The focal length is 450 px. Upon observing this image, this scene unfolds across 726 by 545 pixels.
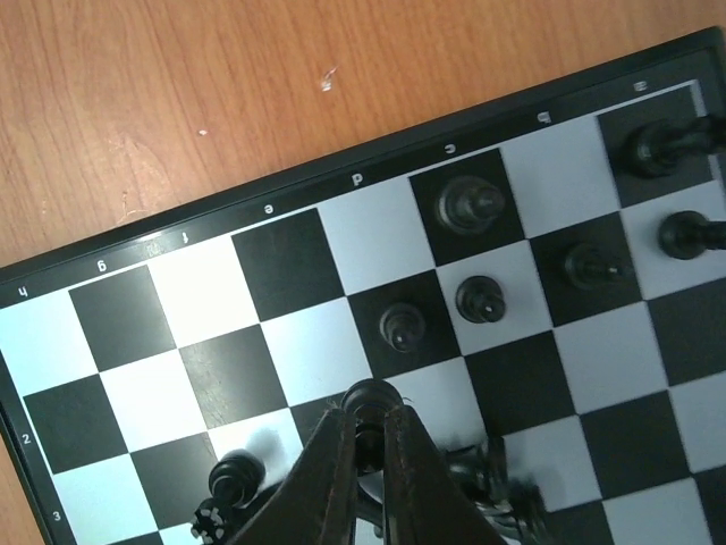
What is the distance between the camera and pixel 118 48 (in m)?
0.164

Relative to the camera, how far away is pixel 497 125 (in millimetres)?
144

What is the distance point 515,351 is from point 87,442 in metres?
0.158

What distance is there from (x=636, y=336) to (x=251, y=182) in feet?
0.460

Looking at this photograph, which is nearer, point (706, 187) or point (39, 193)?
point (706, 187)

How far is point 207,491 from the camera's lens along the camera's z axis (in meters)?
0.161

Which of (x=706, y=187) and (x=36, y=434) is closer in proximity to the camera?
(x=706, y=187)

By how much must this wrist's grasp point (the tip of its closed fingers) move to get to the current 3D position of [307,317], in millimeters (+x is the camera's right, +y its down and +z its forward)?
(-20, -18, 57)

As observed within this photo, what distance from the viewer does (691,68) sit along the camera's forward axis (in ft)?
0.458

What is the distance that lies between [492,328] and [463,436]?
0.039 metres

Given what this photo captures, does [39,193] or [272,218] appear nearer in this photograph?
[272,218]

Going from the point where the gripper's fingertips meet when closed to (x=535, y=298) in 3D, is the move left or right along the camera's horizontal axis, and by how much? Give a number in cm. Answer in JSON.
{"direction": "right", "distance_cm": 5.7}

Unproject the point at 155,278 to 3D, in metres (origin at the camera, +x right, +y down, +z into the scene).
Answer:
(-0.072, 0.002, 0.154)

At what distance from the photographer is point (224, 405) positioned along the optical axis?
0.157 metres

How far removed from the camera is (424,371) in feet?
0.500

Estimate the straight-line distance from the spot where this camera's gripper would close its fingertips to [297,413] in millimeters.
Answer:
67

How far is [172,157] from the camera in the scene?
0.548 feet

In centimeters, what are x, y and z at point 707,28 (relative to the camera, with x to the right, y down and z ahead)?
(10.9, -7.7, 14.0)

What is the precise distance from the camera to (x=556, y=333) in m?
0.149

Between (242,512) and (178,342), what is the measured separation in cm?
6.6

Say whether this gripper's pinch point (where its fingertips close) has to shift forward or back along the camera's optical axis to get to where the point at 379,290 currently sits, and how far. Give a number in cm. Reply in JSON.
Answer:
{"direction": "forward", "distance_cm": 5.5}

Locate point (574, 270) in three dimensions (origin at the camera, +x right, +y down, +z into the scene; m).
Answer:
(0.067, 0.000, 0.141)

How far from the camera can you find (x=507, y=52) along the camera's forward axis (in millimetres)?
157

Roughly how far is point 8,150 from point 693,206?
248mm

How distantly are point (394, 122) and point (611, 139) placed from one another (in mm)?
73
